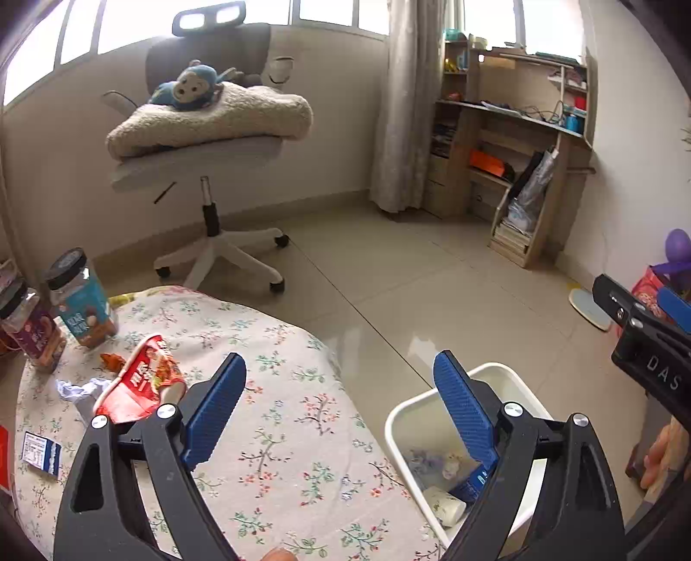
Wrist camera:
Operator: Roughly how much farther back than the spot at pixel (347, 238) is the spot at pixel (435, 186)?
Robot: The spot at pixel (435, 186) is 0.221 m farther back.
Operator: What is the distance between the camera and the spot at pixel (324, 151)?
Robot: Close to 1.298 m.
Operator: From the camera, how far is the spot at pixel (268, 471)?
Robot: Approximately 0.225 m.
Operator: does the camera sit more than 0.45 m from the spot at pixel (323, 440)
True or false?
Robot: False.
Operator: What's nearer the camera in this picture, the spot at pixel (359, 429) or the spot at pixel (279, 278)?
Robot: I'd say the spot at pixel (359, 429).
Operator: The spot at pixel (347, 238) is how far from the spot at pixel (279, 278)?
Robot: 0.472 m or so.
